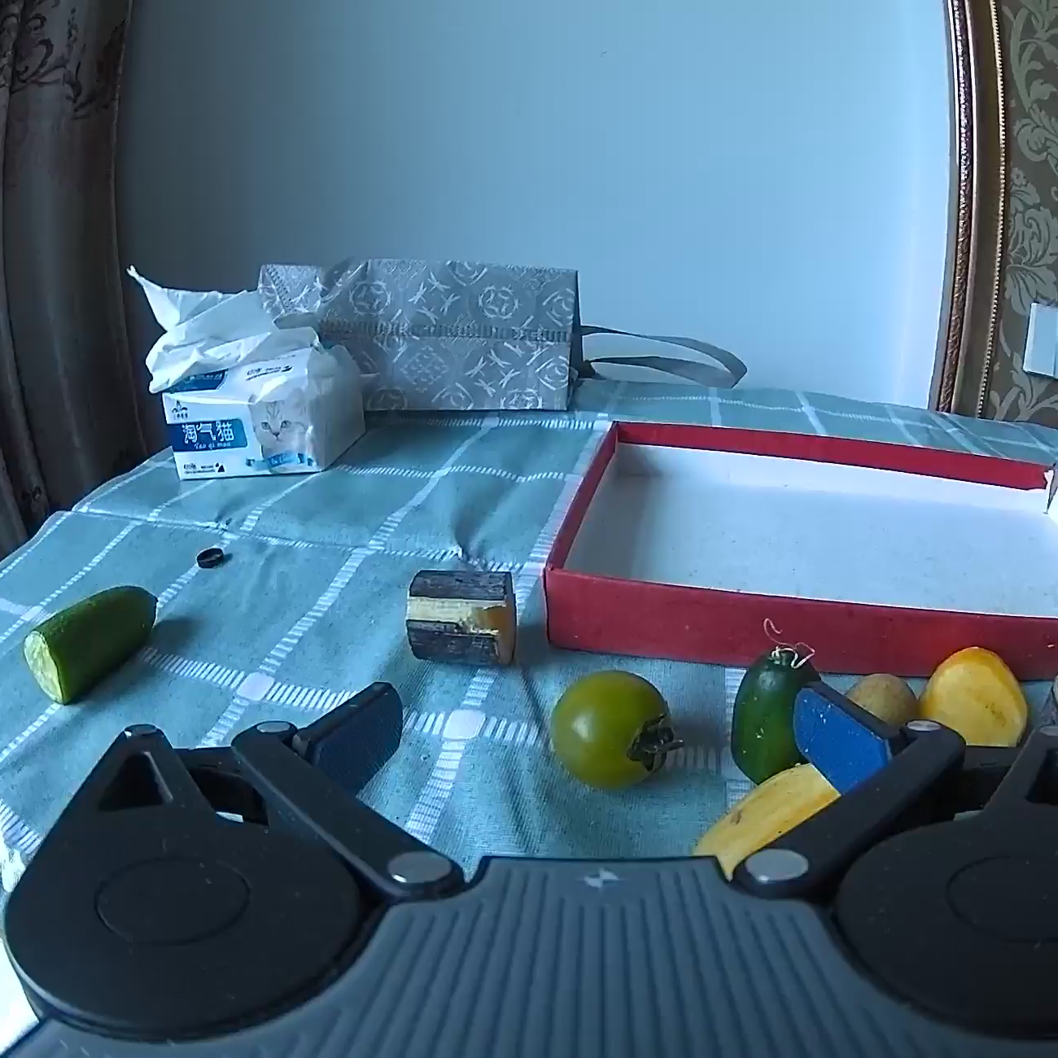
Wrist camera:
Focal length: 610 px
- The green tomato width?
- 1.4 inches
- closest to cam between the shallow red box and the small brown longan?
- the small brown longan
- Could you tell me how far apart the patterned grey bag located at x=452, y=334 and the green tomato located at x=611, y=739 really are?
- 16.1 inches
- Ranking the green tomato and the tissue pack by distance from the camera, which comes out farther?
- the tissue pack
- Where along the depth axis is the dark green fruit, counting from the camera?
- 6.5 inches
